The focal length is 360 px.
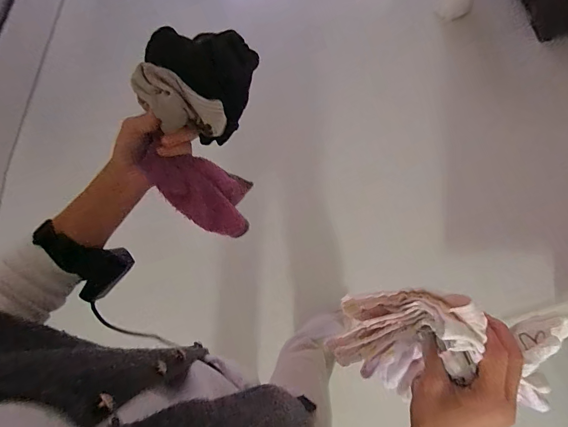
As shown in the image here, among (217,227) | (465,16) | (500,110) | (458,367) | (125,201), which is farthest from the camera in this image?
(465,16)

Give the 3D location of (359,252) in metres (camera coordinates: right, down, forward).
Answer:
(0.388, 0.201, 1.853)

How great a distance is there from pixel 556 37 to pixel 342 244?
1.390 meters

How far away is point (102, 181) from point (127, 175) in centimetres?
3.0

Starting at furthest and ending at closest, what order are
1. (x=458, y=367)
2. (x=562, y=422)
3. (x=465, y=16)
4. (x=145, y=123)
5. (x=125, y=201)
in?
(x=465, y=16)
(x=562, y=422)
(x=125, y=201)
(x=145, y=123)
(x=458, y=367)

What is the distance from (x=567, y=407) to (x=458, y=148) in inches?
43.13

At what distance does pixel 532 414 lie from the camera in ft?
4.290

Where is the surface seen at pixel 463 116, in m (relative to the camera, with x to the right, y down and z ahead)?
(0.865, -0.464, 1.726)

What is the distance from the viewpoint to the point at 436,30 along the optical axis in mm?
1902

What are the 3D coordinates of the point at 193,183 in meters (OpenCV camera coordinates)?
(-0.107, -0.036, 0.426)

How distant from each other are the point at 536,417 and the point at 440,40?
1.742 metres

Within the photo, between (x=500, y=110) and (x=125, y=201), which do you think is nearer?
(x=125, y=201)

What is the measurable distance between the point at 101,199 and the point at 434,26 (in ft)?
6.742

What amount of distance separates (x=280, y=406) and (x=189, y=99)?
1.270 feet

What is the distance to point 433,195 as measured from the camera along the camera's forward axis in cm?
173.9

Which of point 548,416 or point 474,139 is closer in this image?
point 548,416

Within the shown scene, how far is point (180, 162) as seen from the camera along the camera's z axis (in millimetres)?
415

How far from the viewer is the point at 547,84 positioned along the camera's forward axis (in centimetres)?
156.5

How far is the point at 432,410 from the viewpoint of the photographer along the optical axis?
314 millimetres

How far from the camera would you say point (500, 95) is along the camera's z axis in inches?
64.89

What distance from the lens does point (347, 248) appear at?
187.1 centimetres

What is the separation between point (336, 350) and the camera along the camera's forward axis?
0.443 m

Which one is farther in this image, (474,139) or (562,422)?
(474,139)
